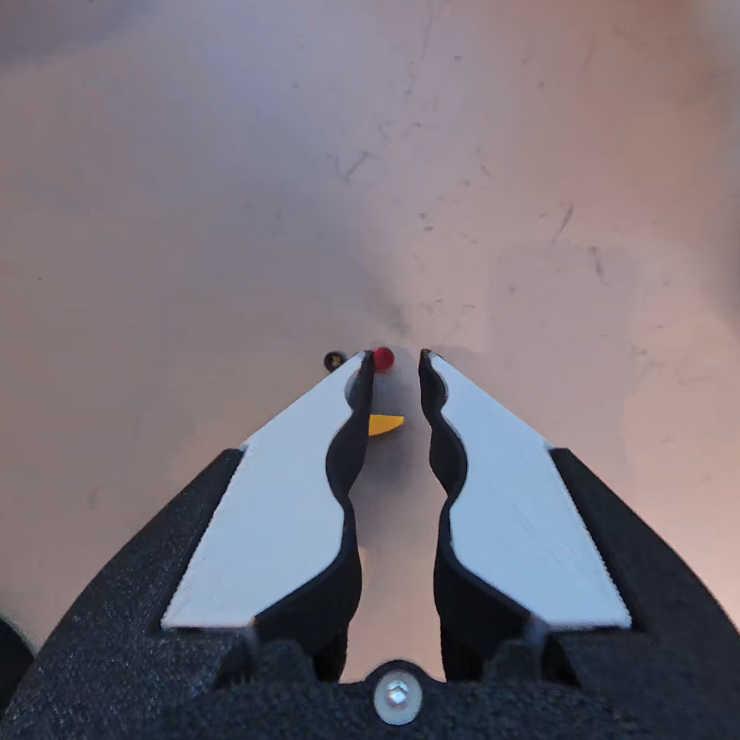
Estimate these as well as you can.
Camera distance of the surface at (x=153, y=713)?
Approx. 5.2 centimeters

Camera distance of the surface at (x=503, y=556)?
Approx. 6.9 centimeters

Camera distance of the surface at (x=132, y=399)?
Approx. 17.7 centimeters

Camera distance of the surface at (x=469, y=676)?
Approx. 15.4 centimeters

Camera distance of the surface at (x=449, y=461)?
Approx. 10.3 centimeters

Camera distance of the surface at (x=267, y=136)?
Approx. 17.6 centimeters

